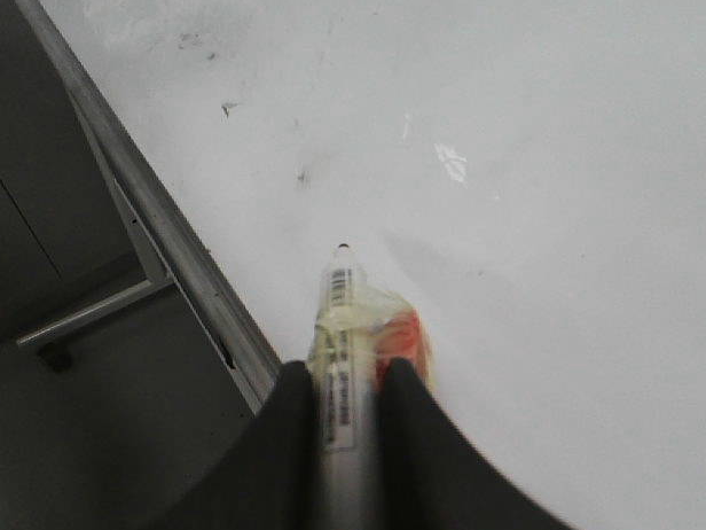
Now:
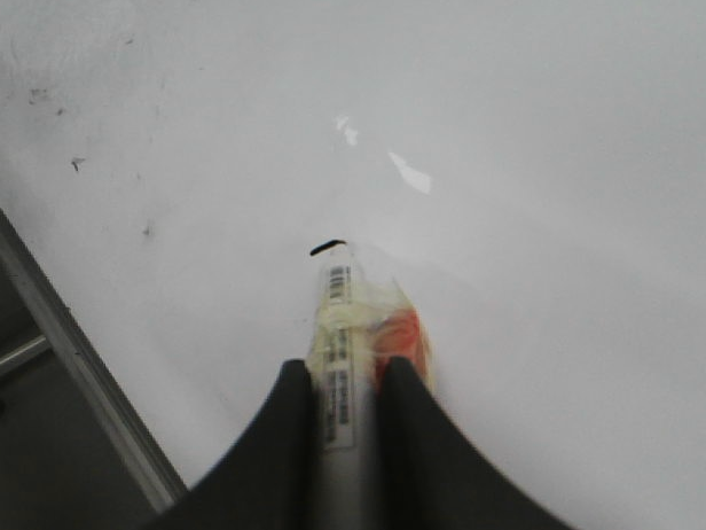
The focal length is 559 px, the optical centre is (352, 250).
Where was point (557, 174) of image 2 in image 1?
out of view
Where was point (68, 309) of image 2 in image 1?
[207, 250]
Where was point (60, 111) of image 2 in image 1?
[212, 56]
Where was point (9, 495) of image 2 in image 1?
[73, 443]
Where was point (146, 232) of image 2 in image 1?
[300, 178]
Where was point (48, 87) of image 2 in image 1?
[201, 32]
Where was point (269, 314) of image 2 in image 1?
[437, 264]
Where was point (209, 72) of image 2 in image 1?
[385, 16]
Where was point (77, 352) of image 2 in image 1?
[215, 293]
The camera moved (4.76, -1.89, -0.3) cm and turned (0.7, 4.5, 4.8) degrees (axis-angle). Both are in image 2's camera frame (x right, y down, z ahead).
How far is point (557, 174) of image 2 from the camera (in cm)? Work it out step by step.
In image 1: out of view, so can't triangulate
Estimated depth ≈ 15.9 cm
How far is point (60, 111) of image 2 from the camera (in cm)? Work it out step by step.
In image 1: (212, 56)
Lens distortion: small
Corrected for the turn = (212, 56) rotated by (-0.7, -4.5, -4.8) degrees = (149, 73)
Disparity in x = 149 − 60 = 89 px
Pixels from centre = 149 − 352 = -203 px
Depth = (focal length × move right − pixels from centre × move ahead) ÷ disparity = (559 × 4.76 − (-203) × (-0.3)) ÷ 89 = (2660.84 − 60.9) ÷ 89 = 2599.94 ÷ 89 = 29.2 cm
